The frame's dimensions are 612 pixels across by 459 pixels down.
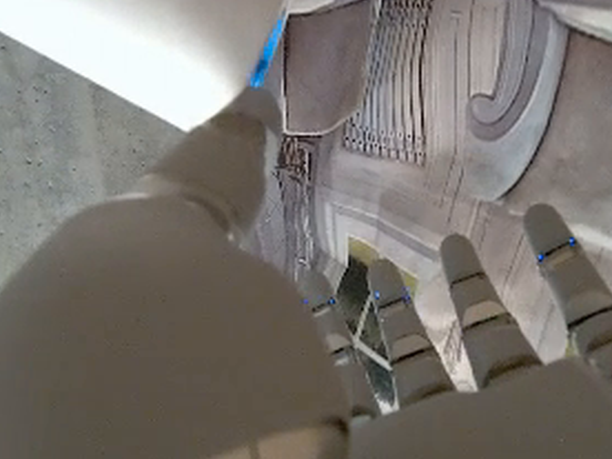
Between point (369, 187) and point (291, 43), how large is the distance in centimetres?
22.5

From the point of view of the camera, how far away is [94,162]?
0.886 metres

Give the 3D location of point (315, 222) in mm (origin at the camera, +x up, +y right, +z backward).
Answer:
(7, 19, -799)

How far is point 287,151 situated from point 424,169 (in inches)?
11.67

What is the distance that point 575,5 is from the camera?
0.411 metres

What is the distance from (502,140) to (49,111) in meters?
0.682

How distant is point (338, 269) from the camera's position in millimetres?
763

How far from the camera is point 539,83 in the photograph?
45.8 cm

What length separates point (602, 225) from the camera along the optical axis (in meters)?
0.433

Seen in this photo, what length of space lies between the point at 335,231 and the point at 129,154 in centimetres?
41.4

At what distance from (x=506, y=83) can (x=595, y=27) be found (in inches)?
3.58

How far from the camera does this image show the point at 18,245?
843 millimetres

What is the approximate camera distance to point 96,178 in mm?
896

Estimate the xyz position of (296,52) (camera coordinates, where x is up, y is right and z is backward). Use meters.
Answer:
(0.229, -0.011, -0.729)

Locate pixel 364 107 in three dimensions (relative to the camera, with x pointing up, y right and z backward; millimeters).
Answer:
(142, 78, -645)

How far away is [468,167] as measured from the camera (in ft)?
1.781

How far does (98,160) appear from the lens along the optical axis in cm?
89.0
